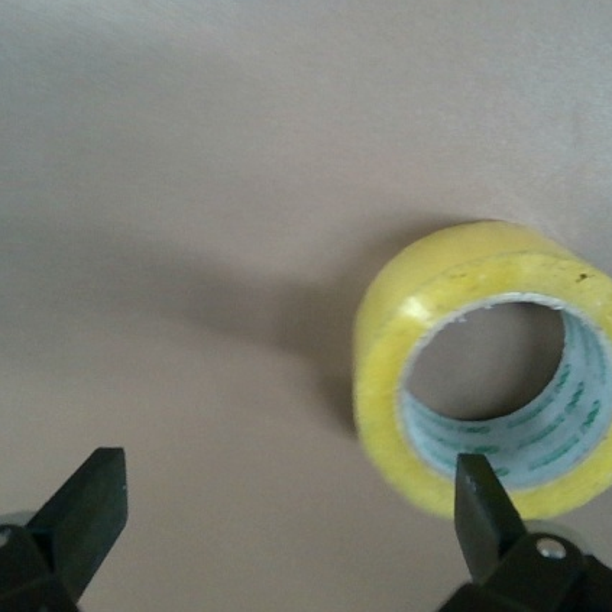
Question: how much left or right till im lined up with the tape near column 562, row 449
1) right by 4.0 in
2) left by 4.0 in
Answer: 1

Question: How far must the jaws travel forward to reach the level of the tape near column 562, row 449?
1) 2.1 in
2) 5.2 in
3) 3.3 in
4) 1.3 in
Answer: 1

